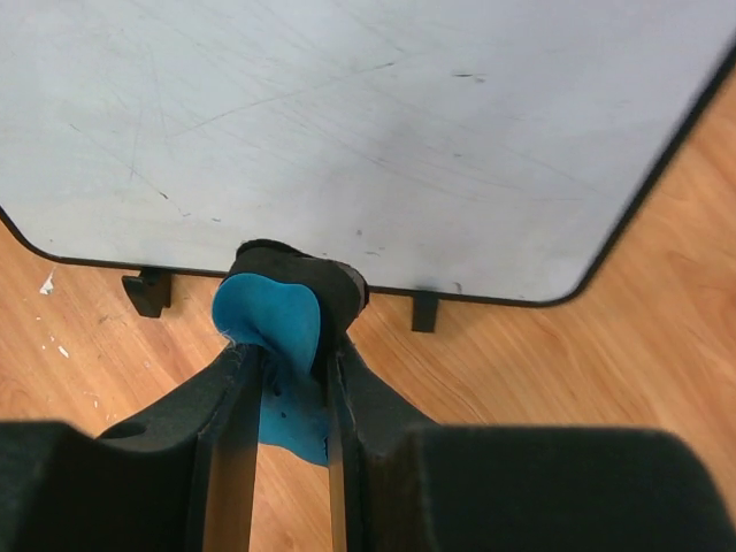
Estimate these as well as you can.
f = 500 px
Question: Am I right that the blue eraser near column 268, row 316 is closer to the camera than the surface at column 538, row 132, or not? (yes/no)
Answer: yes

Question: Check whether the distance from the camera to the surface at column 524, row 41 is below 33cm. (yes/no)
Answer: yes

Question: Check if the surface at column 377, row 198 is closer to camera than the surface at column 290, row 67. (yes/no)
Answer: no

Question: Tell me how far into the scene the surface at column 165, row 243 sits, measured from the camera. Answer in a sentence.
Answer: The camera is separated from the surface at column 165, row 243 by 24.9cm.

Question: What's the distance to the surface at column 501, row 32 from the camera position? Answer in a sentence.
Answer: The z-distance from the camera to the surface at column 501, row 32 is 15.7cm.

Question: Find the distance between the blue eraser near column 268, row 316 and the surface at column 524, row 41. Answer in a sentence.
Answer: distance from the blue eraser near column 268, row 316 to the surface at column 524, row 41 is roughly 11.8cm

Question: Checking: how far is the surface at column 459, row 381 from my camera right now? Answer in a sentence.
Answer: From the lens, the surface at column 459, row 381 is about 29.0cm away.

